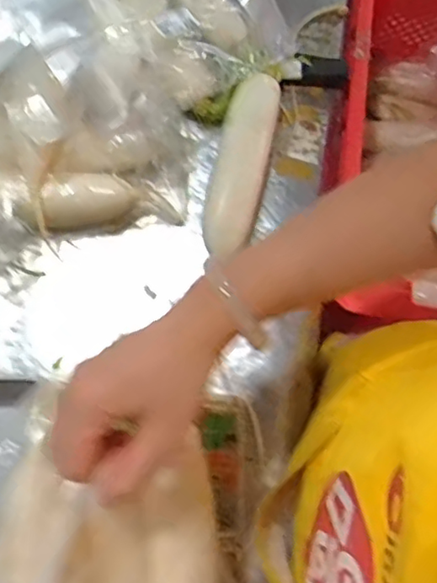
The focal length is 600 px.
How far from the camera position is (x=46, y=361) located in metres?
0.662

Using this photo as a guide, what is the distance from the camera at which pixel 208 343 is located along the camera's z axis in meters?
0.369

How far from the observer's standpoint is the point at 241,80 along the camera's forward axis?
65.1 cm

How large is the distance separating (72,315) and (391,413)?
39.5 centimetres

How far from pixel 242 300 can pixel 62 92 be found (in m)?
0.342

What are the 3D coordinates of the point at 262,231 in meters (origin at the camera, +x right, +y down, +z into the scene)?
(0.050, -0.070, 0.690)

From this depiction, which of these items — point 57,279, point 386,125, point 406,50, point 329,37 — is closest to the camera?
point 57,279

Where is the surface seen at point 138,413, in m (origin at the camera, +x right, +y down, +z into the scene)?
(-0.046, 0.068, 0.352)

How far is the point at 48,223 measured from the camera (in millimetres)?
635

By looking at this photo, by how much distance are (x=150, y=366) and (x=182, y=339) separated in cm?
2.4

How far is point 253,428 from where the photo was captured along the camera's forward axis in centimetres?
63.5

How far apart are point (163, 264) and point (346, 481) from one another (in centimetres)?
36.2

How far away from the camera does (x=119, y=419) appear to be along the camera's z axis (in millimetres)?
349

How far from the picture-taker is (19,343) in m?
0.657

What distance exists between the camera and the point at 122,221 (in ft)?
2.211

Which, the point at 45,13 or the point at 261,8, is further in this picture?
the point at 261,8

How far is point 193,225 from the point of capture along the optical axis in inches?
27.26

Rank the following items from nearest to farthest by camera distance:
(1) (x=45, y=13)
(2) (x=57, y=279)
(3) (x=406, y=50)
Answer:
1. (1) (x=45, y=13)
2. (2) (x=57, y=279)
3. (3) (x=406, y=50)

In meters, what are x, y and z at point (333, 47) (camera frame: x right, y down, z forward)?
(0.150, -0.319, 0.757)

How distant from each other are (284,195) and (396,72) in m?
0.398

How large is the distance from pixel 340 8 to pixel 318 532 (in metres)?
0.627

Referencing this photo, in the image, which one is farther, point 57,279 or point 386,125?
point 386,125

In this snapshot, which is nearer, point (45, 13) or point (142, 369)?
point (142, 369)
